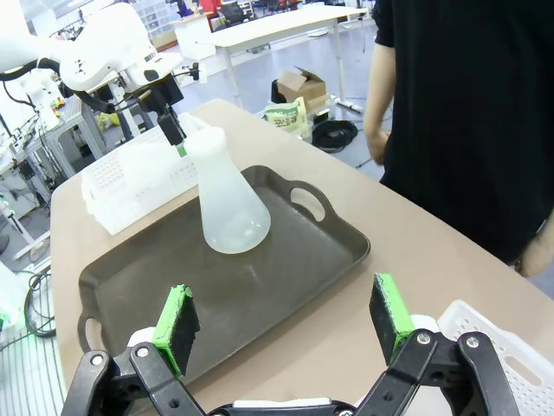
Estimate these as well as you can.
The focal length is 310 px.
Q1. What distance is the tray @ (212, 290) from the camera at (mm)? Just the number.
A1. 421

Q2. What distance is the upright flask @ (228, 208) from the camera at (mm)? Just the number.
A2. 408

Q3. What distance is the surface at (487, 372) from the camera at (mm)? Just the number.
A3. 66

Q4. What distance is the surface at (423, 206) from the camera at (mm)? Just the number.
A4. 544

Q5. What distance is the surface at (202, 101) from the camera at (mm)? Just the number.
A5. 3249

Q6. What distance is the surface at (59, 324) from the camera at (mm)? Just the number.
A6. 419

